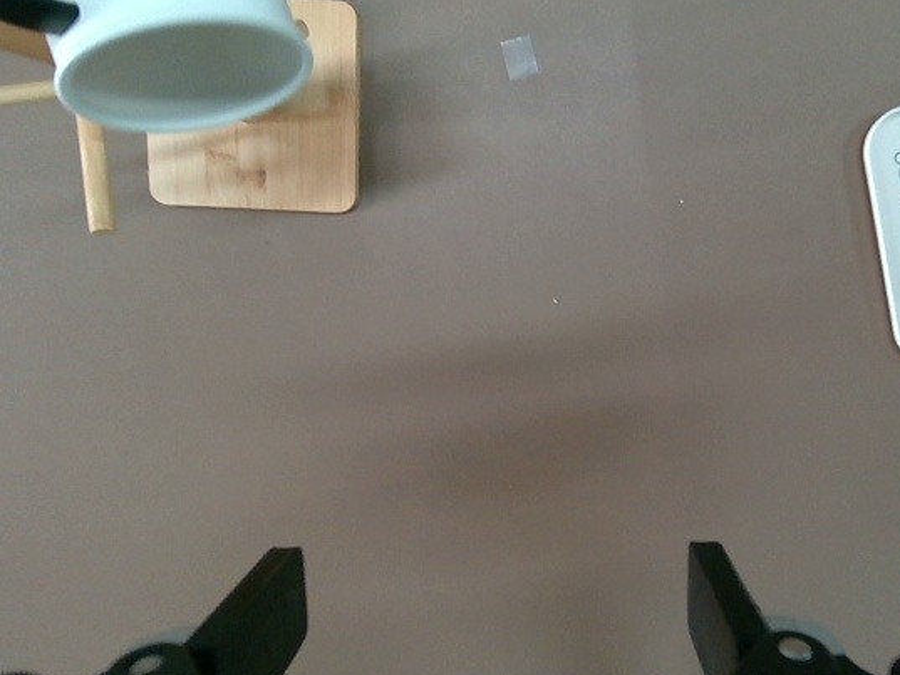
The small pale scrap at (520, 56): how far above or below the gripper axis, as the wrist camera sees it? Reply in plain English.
Shift 23.4 cm up to line up.
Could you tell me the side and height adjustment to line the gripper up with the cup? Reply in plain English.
I'd say 12.1 cm left and 16.4 cm up.
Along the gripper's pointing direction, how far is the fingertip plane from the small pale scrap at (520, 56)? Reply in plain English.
Close to 36.9 cm.
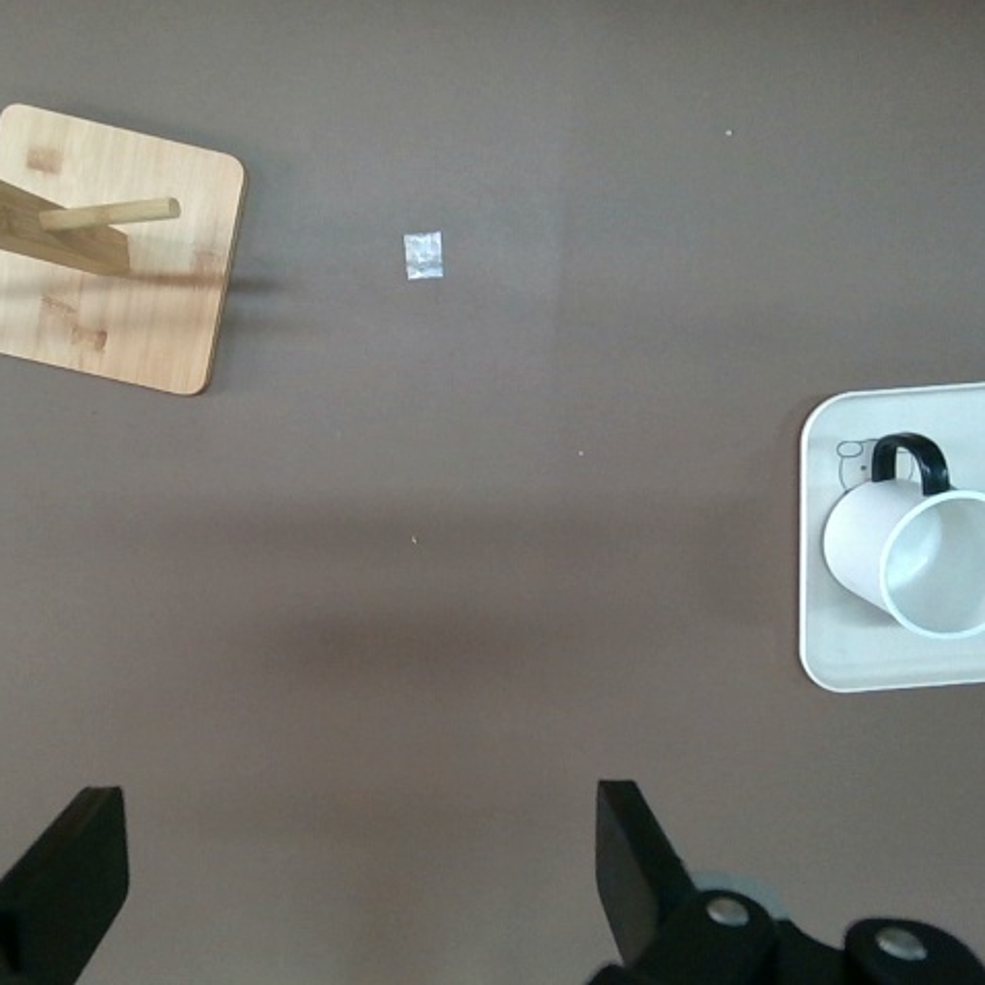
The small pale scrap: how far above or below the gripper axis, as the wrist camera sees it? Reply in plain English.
Shift 20.0 cm up to line up.
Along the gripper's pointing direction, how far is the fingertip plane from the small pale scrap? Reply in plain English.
Close to 39.1 cm.
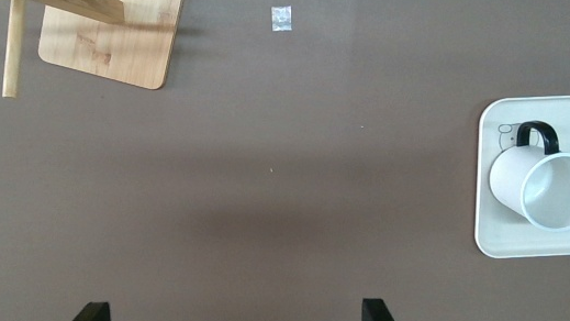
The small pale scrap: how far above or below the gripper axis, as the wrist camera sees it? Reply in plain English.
Shift 20.0 cm up to line up.
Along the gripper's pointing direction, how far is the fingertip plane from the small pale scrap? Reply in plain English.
Close to 38.9 cm.
